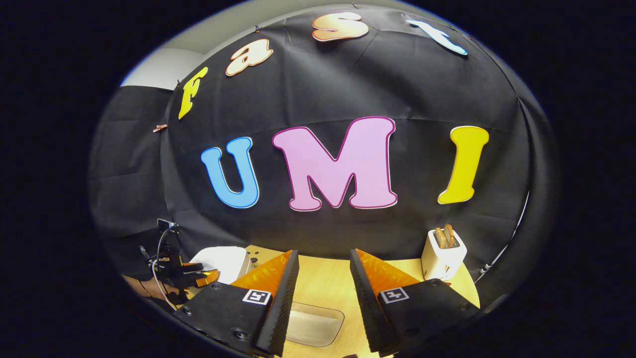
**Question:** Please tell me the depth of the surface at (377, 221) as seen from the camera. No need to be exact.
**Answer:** 20 inches

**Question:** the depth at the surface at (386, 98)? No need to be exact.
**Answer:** 14 inches

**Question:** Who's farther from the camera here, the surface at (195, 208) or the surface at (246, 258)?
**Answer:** The surface at (195, 208)

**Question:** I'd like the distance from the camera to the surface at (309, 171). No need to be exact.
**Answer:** 19 inches

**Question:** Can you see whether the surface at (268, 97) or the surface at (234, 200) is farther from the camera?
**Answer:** The surface at (234, 200)

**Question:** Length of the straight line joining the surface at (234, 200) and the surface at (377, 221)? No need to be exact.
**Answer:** 23 inches

